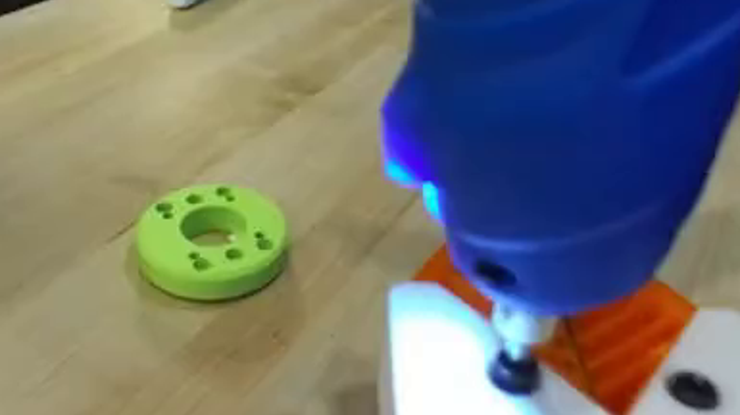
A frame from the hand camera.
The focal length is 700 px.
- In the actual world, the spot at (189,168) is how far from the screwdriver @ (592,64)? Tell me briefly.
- Around 421 mm.
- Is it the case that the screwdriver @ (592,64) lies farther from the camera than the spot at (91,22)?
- no
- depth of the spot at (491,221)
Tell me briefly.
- Around 121 mm.
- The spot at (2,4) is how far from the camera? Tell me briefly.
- Its depth is about 2797 mm.
